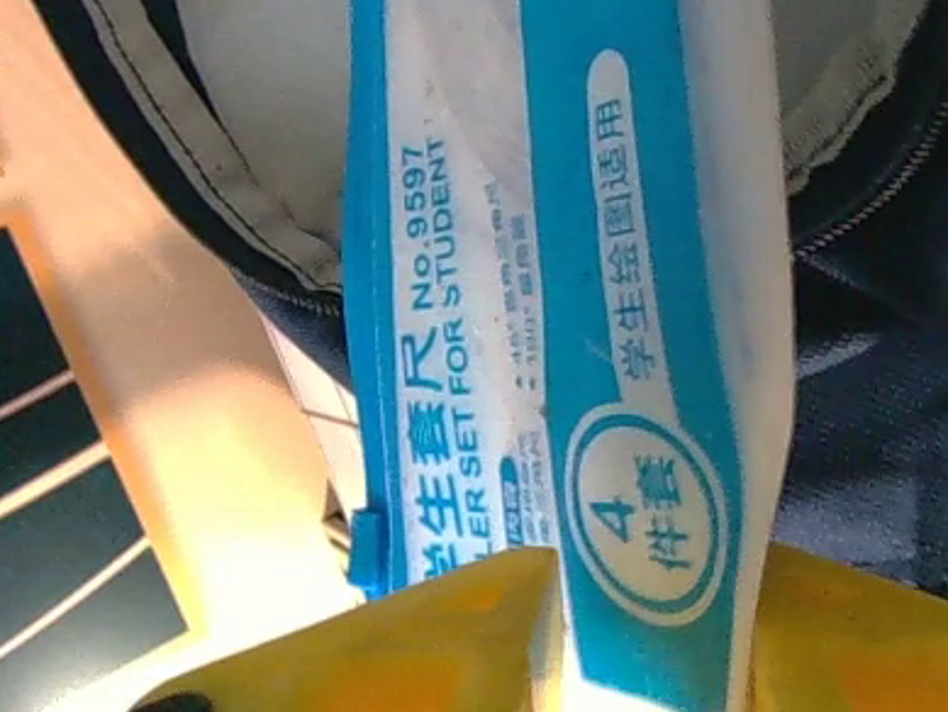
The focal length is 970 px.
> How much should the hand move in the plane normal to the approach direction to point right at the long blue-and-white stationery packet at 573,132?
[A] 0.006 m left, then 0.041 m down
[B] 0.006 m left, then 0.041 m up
B
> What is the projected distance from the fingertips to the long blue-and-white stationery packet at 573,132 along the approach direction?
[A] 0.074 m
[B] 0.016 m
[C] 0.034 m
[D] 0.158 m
B
